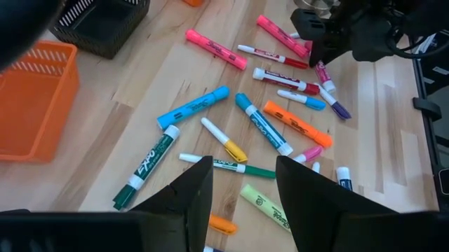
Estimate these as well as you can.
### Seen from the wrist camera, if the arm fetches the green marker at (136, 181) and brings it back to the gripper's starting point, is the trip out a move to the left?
yes

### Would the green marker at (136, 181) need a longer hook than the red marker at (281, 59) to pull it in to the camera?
no

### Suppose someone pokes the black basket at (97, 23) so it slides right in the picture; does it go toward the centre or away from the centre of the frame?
toward the centre

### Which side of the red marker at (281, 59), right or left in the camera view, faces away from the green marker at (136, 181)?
right

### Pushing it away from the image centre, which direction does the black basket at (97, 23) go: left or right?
left

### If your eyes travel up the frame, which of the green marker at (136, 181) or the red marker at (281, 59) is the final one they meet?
the red marker

